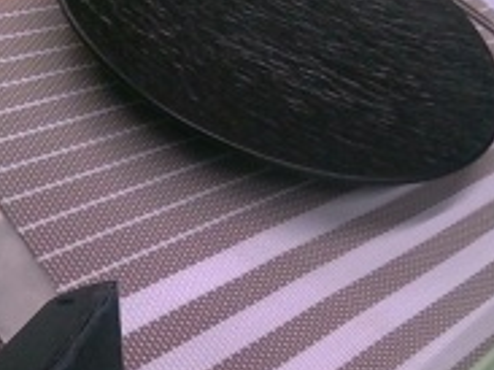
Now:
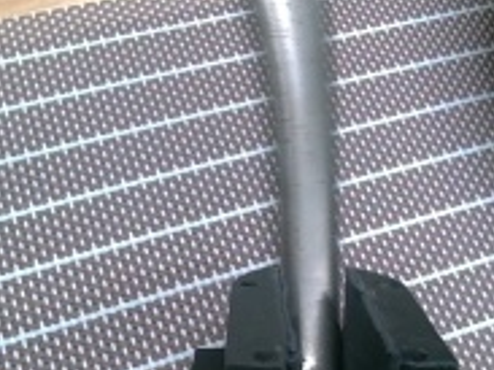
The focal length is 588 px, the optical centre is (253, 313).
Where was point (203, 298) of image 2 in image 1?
out of view
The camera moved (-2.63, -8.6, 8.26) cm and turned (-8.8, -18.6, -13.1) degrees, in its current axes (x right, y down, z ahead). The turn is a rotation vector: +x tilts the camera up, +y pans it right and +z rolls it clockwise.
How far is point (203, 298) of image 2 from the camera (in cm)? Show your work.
In image 1: out of view, so can't triangulate
Estimated depth ≈ 11.5 cm
